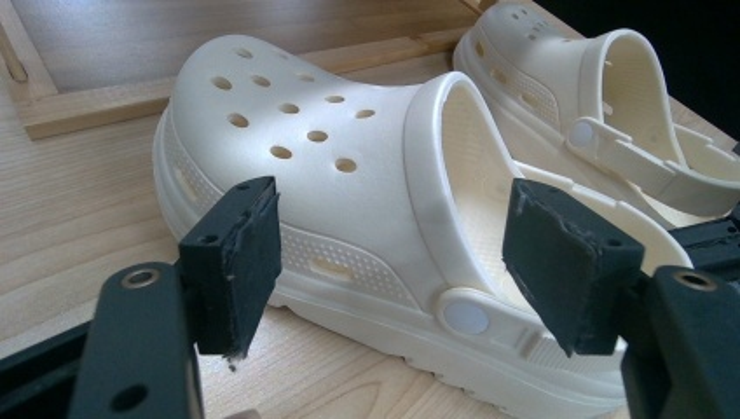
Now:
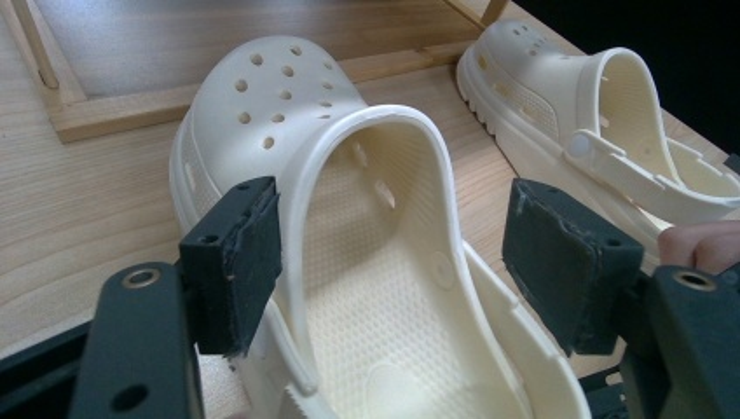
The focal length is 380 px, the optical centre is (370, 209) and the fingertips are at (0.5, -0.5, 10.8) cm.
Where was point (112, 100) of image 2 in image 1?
[86, 93]
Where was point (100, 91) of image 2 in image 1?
[73, 84]
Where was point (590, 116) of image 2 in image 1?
[593, 102]
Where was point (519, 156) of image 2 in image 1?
[518, 146]
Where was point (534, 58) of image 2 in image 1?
[534, 43]
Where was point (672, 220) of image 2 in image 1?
[683, 208]
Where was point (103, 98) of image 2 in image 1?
[76, 92]
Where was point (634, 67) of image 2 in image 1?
[639, 49]
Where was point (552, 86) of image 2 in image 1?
[552, 72]
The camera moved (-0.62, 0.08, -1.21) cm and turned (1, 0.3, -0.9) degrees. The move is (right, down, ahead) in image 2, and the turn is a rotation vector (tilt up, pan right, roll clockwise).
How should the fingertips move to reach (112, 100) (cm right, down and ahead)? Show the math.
Same point in image 1: (86, 93)
Lens distortion: small
Without the rotation = (86, 93) rotated by (-1, -0.3, 0.9) degrees = (86, 95)
Shift in x = 86 - 112 = -26 px
Pixels from centre = 86 - 370 = -284 px
Depth = (focal length * move right - pixels from centre * move ahead) / shift = (380 * (-0.62) - (-284) * (-1.21)) / (-26) = (-235.6 - 343.64) / (-26) = -579.24 / (-26) = 22.3 cm
Right of the camera: about -15.3 cm
Down from the camera: about -6.5 cm
From the fingertips = (right, down, depth) - fingertips = (-15.3, -6.5, 22.3) - (0.5, -0.5, 10.8) = (-15.8, -6.0, 11.5) cm
Would the fingertips close on that exact spot? no
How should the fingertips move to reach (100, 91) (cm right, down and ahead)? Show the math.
Same point in image 1: (73, 84)
Lens distortion: small
Without the rotation = (73, 84) rotated by (-1, -0.3, 0.9) degrees = (73, 86)
Shift in x = 73 - 100 = -27 px
Pixels from centre = 73 - 370 = -297 px
Depth = (focal length * move right - pixels from centre * move ahead) / shift = (380 * (-0.62) - (-297) * (-1.21)) / (-27) = (-235.6 - 359.37) / (-27) = -594.97 / (-27) = 22.0 cm
Right of the camera: about -15.8 cm
Down from the camera: about -6.9 cm
From the fingertips = (right, down, depth) - fingertips = (-15.8, -6.9, 22.0) - (0.5, -0.5, 10.8) = (-16.3, -6.4, 11.2) cm
Would the fingertips close on that exact spot? no
